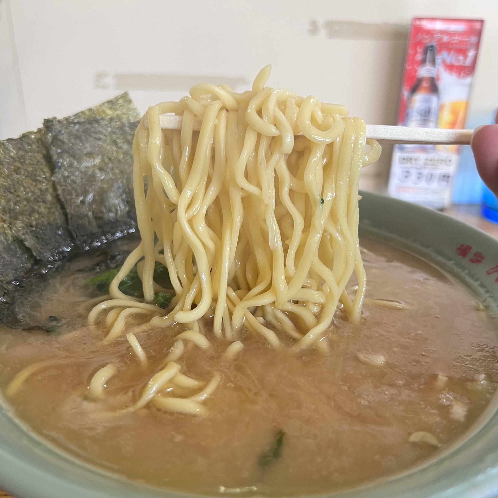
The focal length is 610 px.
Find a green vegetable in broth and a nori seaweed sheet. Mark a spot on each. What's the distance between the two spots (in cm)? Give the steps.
Green vegetable in broth: pixel (135, 283), depth ≈ 27.2 cm
Nori seaweed sheet: pixel (94, 175), depth ≈ 29.5 cm
Offset in the image plane ≈ 5.7 cm
Depth offset = 29.5 − 27.2 = 2.3 cm
Total distance = √(offset in the image plane² + depth offset²) = √(5.7² + 2.3²) = 6.1 cm
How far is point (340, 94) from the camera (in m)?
0.413
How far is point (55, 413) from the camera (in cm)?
20.9
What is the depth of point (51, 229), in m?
0.288
